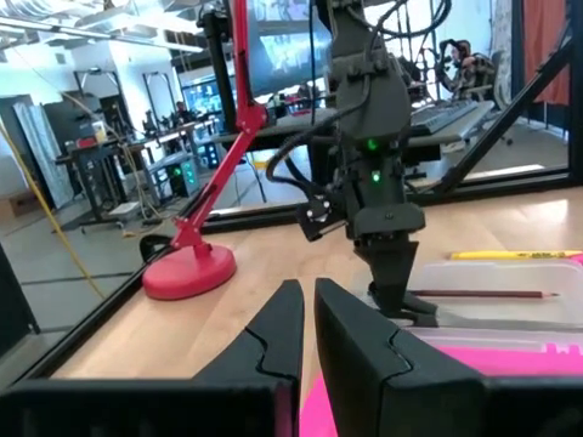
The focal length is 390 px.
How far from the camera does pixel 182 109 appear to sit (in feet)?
15.369

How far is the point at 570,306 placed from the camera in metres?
0.398

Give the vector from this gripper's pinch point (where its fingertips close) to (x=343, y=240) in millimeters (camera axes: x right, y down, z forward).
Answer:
(82, 18, 555)

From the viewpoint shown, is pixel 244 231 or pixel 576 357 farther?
pixel 244 231

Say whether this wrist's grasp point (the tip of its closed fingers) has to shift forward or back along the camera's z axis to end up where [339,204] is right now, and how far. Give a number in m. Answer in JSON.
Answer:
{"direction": "forward", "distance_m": 0.296}

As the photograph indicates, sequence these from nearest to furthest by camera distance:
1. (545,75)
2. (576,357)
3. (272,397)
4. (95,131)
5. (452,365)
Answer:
(272,397) < (452,365) < (576,357) < (545,75) < (95,131)

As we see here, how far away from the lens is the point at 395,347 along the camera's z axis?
0.221 ft

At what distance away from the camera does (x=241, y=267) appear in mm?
648

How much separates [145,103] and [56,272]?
257.4cm

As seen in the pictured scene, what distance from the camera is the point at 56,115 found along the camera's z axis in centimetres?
441.8

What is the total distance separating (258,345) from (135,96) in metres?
5.379

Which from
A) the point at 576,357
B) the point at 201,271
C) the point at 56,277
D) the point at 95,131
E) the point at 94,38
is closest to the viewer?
the point at 576,357

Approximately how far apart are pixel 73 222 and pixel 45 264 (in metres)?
0.832

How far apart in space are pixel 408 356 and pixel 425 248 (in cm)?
54.7

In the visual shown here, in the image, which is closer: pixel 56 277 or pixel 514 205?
pixel 514 205

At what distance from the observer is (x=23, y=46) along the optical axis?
439.6 cm

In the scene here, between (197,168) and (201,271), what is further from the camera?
(197,168)

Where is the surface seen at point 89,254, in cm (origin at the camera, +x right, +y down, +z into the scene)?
(-183.9, 32.7, 344.9)

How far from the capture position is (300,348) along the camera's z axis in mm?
73

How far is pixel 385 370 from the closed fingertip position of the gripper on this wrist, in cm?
5.0

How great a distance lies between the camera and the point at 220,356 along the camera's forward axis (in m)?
0.065

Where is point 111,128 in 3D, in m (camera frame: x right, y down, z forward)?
(-2.042, -1.021, 4.323)

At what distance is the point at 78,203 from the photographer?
15.404ft

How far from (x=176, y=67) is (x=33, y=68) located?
1.636 metres

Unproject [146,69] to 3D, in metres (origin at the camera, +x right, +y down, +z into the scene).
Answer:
(-1.840, -1.880, 4.868)

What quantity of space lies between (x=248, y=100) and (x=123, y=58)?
4901mm

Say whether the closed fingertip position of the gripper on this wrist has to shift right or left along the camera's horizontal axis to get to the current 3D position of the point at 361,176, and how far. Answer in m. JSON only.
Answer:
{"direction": "right", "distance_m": 0.060}
